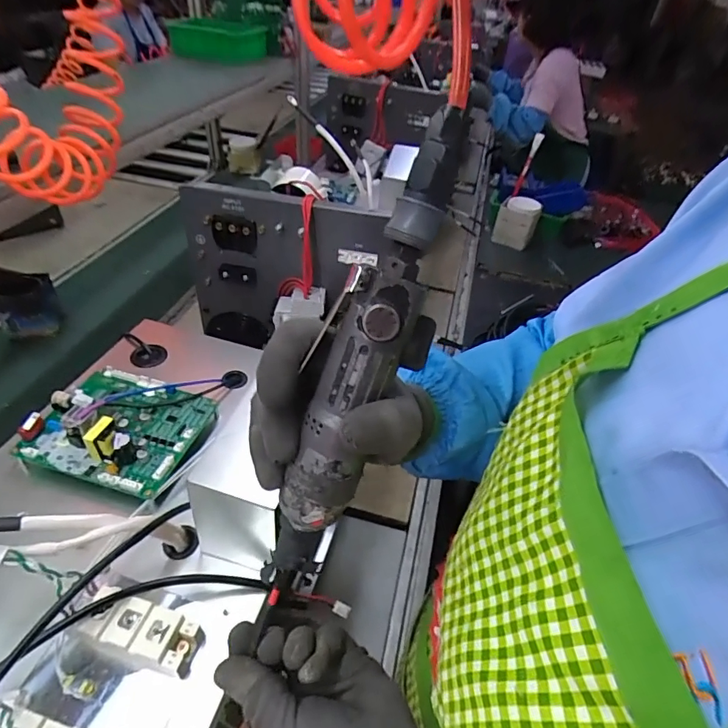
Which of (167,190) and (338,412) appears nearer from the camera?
(338,412)

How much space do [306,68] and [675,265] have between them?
4.841ft

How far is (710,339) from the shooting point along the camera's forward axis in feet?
0.69

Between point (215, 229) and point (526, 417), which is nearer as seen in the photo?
point (526, 417)

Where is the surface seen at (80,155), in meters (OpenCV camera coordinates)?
(-0.380, -0.280, 0.638)

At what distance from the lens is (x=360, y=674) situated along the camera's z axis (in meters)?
0.30

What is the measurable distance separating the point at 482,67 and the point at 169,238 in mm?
1547

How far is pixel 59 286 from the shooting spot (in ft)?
3.54

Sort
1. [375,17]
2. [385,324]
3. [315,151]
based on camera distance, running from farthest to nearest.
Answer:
[315,151]
[375,17]
[385,324]

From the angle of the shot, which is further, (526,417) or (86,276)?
(86,276)

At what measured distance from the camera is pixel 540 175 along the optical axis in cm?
182.0

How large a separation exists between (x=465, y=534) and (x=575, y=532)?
0.285ft

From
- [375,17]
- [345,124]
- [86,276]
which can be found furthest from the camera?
[345,124]

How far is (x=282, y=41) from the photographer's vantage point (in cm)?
143.8

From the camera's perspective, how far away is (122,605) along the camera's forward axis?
1.144 feet

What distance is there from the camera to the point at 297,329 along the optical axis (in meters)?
0.25

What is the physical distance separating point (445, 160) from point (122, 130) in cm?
68.9

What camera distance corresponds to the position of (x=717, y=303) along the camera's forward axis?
219 millimetres

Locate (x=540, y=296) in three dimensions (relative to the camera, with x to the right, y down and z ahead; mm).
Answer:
(447, -171, 1208)

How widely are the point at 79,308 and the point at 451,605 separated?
1159mm

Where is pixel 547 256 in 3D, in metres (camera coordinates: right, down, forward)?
(0.564, -0.330, 1.462)

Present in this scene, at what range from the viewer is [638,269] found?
0.28 meters

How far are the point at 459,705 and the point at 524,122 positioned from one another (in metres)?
1.88
